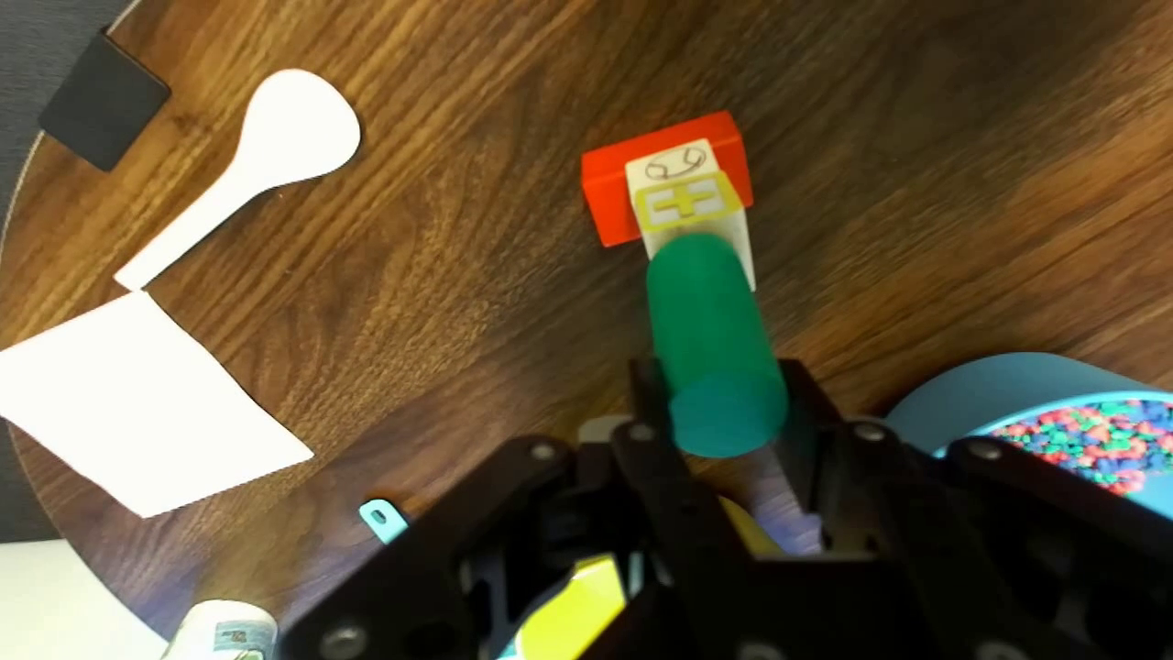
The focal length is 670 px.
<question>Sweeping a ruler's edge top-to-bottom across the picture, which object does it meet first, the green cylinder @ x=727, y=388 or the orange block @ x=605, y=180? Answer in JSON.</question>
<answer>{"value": "the orange block"}</answer>
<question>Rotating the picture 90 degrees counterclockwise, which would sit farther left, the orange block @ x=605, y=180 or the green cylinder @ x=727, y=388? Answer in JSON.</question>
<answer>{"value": "the orange block"}</answer>
